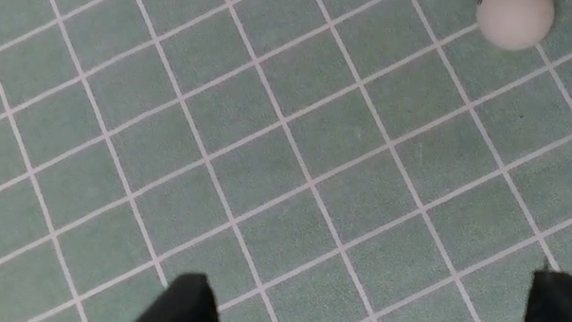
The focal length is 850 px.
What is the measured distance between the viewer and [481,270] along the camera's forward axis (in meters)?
0.438

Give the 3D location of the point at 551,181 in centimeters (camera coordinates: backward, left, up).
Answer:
(-43.8, -13.8, -1.1)

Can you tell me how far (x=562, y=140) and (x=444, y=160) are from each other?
62 mm

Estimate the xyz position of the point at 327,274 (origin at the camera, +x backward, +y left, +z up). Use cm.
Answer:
(-45.6, -2.2, -6.0)

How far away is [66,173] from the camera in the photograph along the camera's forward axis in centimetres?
50.0

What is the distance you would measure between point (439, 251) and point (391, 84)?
0.311 feet

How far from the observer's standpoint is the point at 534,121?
446 millimetres

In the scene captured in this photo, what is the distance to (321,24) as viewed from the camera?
483 millimetres

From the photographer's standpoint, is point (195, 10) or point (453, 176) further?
point (195, 10)

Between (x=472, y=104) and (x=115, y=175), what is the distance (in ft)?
0.669

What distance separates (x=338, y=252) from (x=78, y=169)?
0.158 metres

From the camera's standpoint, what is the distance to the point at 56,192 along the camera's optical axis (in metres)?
0.499

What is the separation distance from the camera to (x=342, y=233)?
45.8 centimetres

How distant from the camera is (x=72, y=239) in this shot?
1.613ft

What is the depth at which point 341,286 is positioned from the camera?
453 mm

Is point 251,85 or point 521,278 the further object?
point 251,85

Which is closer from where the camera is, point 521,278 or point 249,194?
point 521,278

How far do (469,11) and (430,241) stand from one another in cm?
12.9

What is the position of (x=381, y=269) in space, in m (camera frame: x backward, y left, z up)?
(-0.450, -0.050, -0.057)

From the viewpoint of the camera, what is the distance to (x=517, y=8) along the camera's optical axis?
0.422 metres

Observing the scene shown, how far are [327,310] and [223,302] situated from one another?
0.056m
